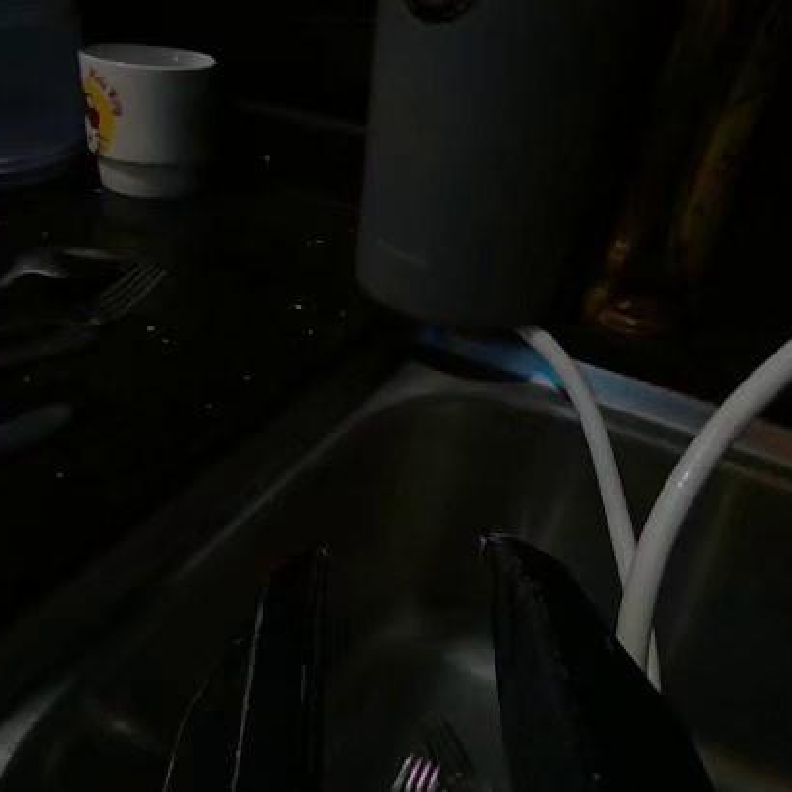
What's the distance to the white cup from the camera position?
47.8 cm, roughly.
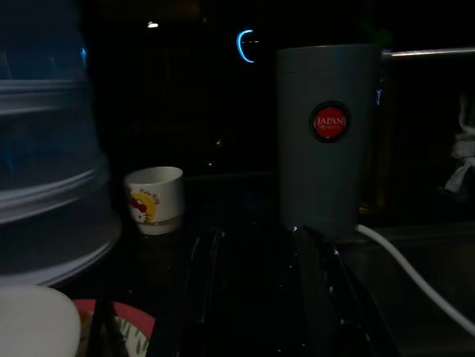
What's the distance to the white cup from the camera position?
40.8 cm, roughly.
